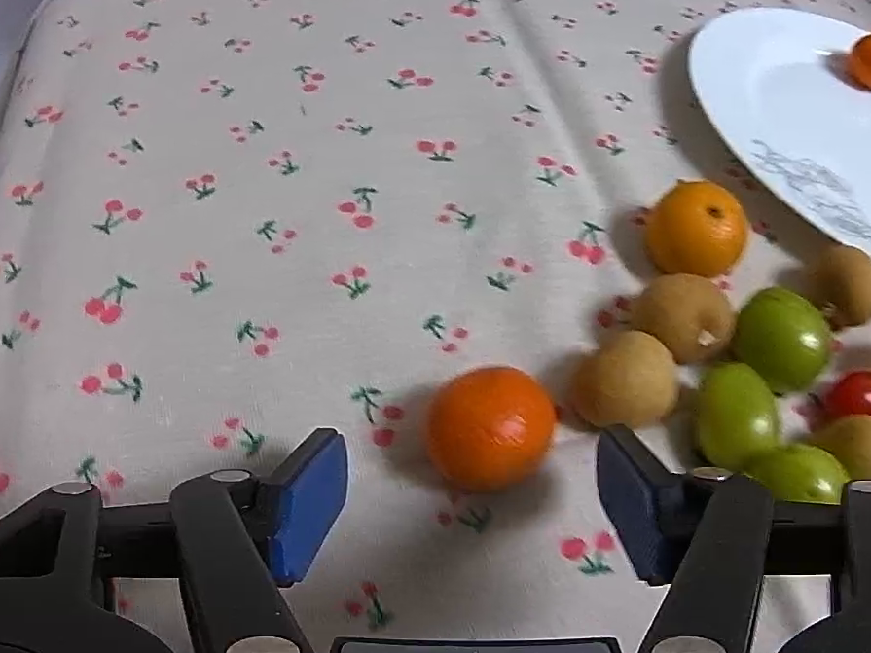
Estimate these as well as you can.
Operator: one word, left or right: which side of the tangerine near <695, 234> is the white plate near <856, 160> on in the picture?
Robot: right
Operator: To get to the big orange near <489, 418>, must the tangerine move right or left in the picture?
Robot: left
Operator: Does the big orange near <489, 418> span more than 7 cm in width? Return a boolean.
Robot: false
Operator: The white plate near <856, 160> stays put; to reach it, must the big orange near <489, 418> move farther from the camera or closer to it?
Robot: farther
